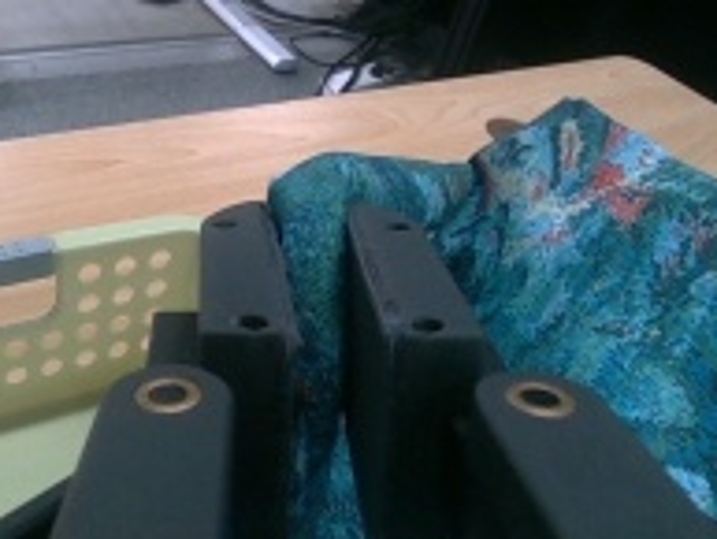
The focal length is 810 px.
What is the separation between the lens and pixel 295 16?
2.219 metres

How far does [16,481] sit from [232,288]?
25.9 centimetres

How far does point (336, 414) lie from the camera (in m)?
0.094

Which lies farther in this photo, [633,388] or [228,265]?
[633,388]

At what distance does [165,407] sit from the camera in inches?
2.79

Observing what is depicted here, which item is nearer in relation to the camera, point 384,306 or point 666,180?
point 384,306

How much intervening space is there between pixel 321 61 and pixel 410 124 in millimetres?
1537

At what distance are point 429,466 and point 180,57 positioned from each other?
1.957m

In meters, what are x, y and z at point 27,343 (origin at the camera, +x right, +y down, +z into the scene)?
(-0.132, 0.030, 0.307)

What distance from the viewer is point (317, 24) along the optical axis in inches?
86.47

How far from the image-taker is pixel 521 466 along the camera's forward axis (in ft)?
0.212

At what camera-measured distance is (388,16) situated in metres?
2.040

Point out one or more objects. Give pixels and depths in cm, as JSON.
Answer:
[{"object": "cloth", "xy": [596, 295], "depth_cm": 16.0}]

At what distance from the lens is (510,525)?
6.4 cm

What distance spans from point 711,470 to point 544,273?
4.7 cm

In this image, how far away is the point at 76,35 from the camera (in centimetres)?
186.6

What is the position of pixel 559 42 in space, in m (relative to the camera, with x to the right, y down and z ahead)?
(0.416, -0.482, 1.772)

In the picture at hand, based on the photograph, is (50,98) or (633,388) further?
(50,98)
